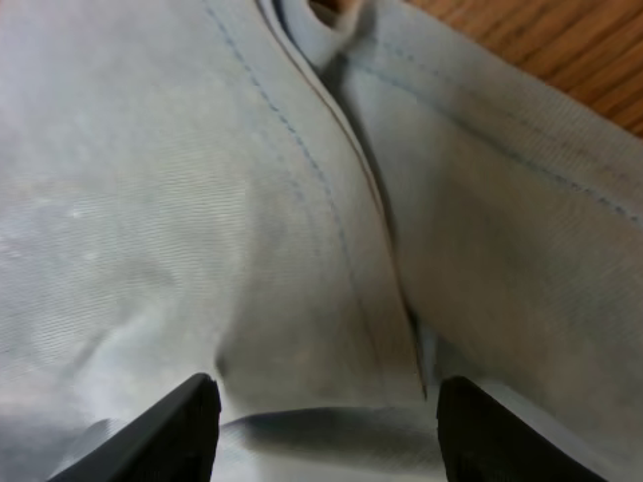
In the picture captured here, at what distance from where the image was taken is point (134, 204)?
105 millimetres

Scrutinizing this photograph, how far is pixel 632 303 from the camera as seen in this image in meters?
0.086

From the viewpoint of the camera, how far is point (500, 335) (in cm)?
9.5

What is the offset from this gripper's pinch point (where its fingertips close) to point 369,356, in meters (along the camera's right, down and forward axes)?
(0.010, -0.007, 0.009)

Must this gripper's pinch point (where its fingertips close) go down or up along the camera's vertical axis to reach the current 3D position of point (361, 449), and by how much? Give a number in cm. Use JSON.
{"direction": "down", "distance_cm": 1.9}

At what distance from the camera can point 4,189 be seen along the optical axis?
4.08 inches

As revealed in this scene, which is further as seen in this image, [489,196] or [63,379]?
[63,379]

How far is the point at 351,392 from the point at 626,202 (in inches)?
2.86

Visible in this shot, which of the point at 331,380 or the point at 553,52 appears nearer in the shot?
the point at 553,52

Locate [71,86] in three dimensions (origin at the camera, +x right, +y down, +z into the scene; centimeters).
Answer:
(-5.7, -3.5, 9.8)

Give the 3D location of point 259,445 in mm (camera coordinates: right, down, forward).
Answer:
(-17, 55, 117)

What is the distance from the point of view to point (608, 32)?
0.258 ft

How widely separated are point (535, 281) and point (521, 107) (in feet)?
0.118

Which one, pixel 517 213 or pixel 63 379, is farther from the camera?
pixel 63 379

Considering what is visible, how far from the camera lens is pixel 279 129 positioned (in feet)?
0.317

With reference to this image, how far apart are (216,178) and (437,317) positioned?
0.195 feet

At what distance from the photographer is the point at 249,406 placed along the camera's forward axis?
4.53 inches

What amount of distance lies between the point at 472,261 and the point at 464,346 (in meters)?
0.020

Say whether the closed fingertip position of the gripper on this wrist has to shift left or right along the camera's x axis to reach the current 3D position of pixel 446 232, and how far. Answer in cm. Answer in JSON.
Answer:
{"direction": "right", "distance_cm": 2.6}

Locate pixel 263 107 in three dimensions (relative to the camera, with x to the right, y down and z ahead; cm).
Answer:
(-1.3, -2.9, 9.6)

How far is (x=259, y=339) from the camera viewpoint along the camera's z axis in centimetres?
10.9

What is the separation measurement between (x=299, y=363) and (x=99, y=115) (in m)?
0.075

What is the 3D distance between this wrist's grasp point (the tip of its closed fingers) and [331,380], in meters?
0.012

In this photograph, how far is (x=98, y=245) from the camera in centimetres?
10.8

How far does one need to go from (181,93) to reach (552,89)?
0.254 ft
